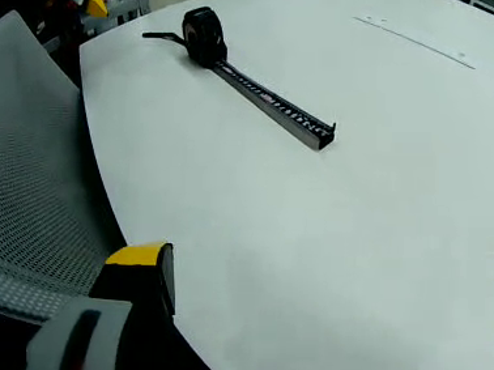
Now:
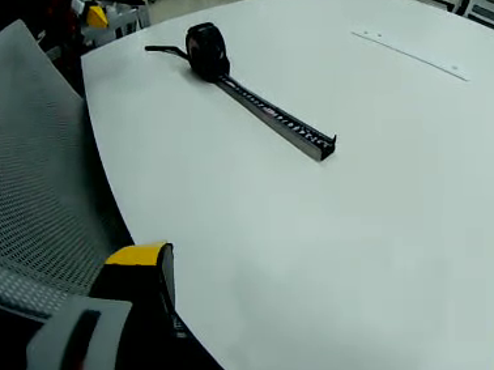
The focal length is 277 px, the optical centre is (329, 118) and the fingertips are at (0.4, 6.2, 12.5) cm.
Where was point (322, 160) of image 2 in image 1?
[320, 149]
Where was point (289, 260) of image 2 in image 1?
[285, 257]
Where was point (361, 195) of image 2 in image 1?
[361, 187]
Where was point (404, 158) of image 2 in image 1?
[407, 148]
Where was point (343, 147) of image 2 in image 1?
[342, 135]
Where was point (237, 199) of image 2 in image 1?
[231, 191]
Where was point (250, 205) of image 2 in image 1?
[244, 198]
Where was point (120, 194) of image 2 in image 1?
[112, 191]
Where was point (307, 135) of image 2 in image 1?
[305, 123]
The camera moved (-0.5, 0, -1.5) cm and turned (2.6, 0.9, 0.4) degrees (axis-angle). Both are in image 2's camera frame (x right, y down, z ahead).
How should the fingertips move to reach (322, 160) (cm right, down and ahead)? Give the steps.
In image 1: (320, 149)
Lens distortion: small
Without the rotation = (320, 149) rotated by (-2.6, -0.9, -0.4) degrees = (316, 162)
Parallax in x = 316 − 322 = -6 px, too small to triangulate
Depth ≈ 31.4 cm
Right of the camera = (x − centre x) × depth ÷ focal length = (322 − 329) × 31.4 ÷ 277 = -0.8 cm
Down from the camera = (y − centre y) × depth ÷ focal length = (160 − 118) × 31.4 ÷ 277 = 4.8 cm
Offset = (right, down, depth) − fingertips = (-0.8, 4.8, 31.4) − (0.4, 6.2, 12.5) = (-1.2, -1.4, 18.9) cm
Is that point where the fingertips would close? no
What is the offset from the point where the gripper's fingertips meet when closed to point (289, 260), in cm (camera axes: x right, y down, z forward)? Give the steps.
In image 1: (285, 257)
Lens distortion: too large to triangulate
Depth ≈ 21.4 cm
Right of the camera ≈ -3.5 cm
Down from the camera ≈ 12.3 cm
Offset = (right, down, depth) − fingertips = (-3.5, 12.3, 21.4) − (0.4, 6.2, 12.5) = (-3.9, 6.1, 8.9) cm
Is that point where the fingertips would close? no
